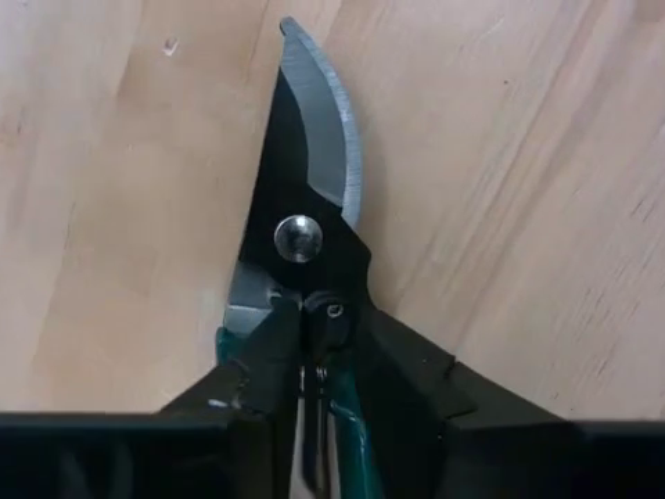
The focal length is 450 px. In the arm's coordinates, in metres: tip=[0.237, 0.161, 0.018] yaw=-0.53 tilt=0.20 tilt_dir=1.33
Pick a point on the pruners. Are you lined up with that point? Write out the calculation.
Pruners: pixel (304, 243)
Going straight down, the gripper lands at: (326, 331)
Error right in the image ≈ -0.005 m
Error up in the image ≈ 0.023 m
Image right, in the arm's axes = (cos(yaw), sin(yaw)) = (cos(-0.53), sin(-0.53)) = (0.863, -0.506)
Image up, in the arm's axes = (-sin(yaw), cos(yaw)) = (0.506, 0.863)
Move = error right * image right + error up * image up = -0.005 * (0.863, -0.506) + 0.023 * (0.506, 0.863) = (0.007, 0.022) m
New position = tip + move = (0.237, 0.161) + (0.007, 0.022) = (0.244, 0.183) m
Distance to move = sqrt(0.007^2 + 0.022^2) = 0.023 m
Lined up (within 0.02 m)? 0.023 >= 0.02, so no
